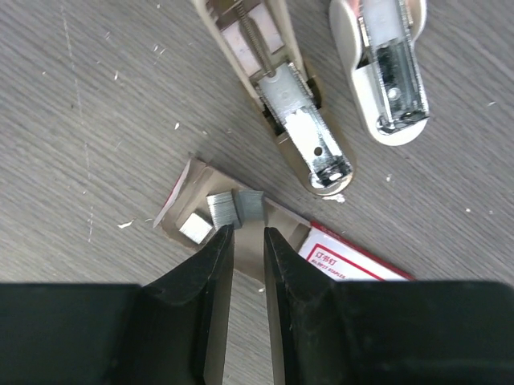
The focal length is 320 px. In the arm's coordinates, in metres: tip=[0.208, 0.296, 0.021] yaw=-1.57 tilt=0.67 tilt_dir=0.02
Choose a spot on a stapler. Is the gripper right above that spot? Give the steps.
Stapler: pixel (252, 31)
Spot straight below the gripper: (248, 230)
Offset right in the picture ≈ 0.003 m
Offset up in the picture ≈ 0.080 m
Picture right, in the arm's axes = (cos(yaw), sin(yaw)) = (cos(-1.57), sin(-1.57)) = (0.001, -1.000)
Picture up, in the arm's axes = (-sin(yaw), cos(yaw)) = (1.000, 0.001)
Move = offset right * picture right + offset up * picture up = 0.003 * (0.001, -1.000) + 0.080 * (1.000, 0.001) = (0.080, -0.003) m
Target = tip + move = (0.208, 0.296) + (0.080, -0.003) = (0.288, 0.293) m
Length of the move = sqrt(0.080^2 + (-0.003)^2) = 0.080 m
Lined up (within 0.02 m)? 0.080 >= 0.02, so no
